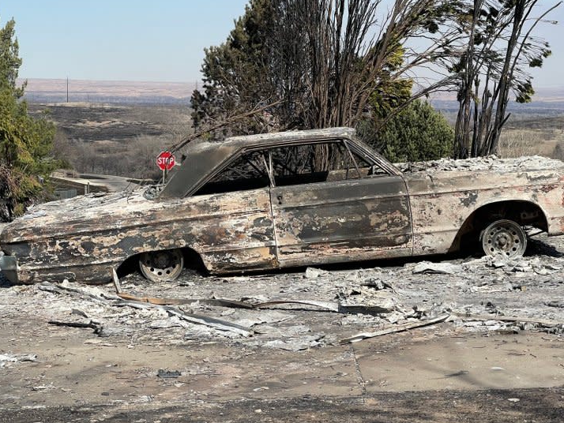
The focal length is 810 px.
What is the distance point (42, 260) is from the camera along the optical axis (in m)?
7.74

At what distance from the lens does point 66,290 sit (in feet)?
24.9

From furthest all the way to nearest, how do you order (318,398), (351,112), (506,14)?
(506,14) → (351,112) → (318,398)

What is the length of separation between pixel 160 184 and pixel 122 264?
1.13 metres

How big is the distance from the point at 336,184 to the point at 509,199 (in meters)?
1.70

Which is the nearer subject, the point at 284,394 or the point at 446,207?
the point at 284,394

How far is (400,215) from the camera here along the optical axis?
25.8 feet

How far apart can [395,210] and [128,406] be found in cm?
397

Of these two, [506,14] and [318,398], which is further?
[506,14]

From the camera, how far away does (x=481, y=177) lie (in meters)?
7.90

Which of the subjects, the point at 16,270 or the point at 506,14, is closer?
the point at 16,270

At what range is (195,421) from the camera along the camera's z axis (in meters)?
4.22

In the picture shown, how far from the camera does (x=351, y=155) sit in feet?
26.4

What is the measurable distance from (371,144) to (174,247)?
12279mm

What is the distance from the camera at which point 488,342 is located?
17.9ft

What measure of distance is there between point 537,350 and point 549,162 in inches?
157

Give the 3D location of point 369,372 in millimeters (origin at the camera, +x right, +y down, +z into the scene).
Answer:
(538, 991, 5005)

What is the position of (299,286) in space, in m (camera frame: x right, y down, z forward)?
(0.17, 0.70, 7.60)

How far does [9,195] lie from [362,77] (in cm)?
660

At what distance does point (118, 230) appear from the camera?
768 centimetres

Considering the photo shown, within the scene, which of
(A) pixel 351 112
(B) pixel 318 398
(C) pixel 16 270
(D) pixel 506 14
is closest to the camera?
(B) pixel 318 398

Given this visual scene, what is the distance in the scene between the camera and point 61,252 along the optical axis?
7.72 m

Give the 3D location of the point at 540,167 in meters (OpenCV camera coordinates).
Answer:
(2.60, -0.44, 8.12)
